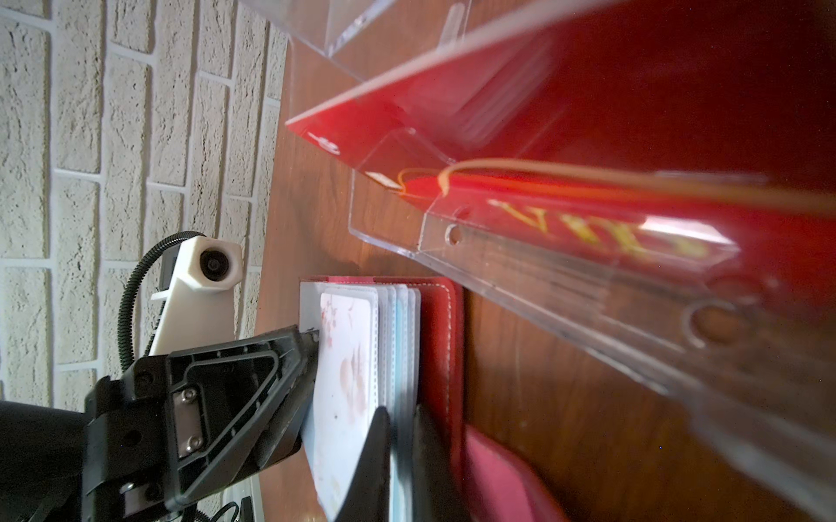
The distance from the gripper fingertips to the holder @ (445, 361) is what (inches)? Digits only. 1
